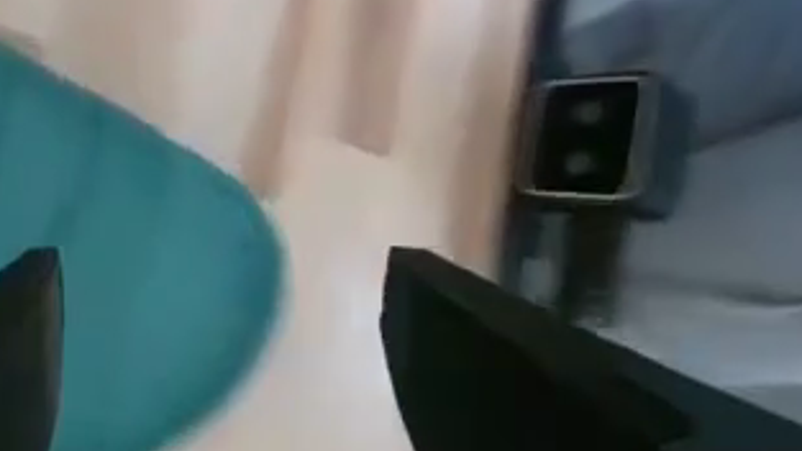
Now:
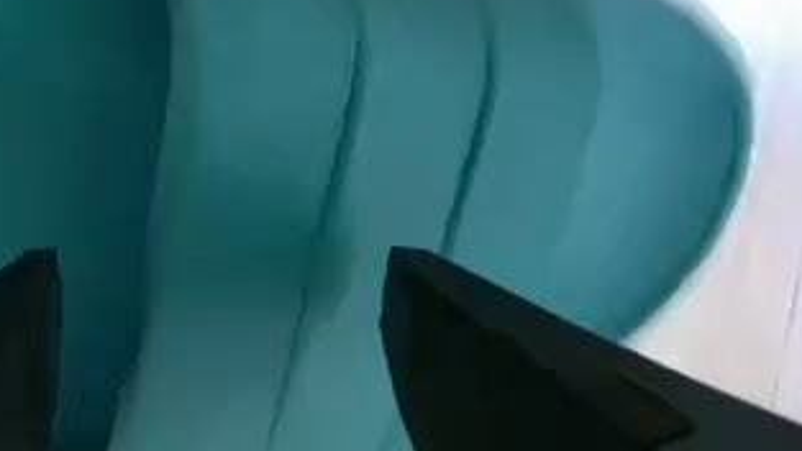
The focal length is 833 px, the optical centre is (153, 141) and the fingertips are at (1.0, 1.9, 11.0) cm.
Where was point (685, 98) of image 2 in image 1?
[222, 257]
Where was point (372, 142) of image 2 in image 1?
out of view
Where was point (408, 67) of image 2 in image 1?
[29, 158]
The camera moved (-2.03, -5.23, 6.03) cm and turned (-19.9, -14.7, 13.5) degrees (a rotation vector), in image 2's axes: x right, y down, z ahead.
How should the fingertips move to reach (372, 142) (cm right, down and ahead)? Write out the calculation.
In image 1: out of view, so can't triangulate
Depth ≈ 11.4 cm
Right of the camera = (x − centre x) × depth ÷ focal length = (372 − 153) × 11.4 ÷ 833 = 3.0 cm
Down from the camera = (y − centre y) × depth ÷ focal length = (142 − 141) × 11.4 ÷ 833 = 0.0 cm
From the fingertips = (right, down, depth) − fingertips = (3.0, 0.0, 11.4) − (1.0, 1.9, 11.0) = (2.0, -1.9, 0.4) cm
Between the fingers? maybe
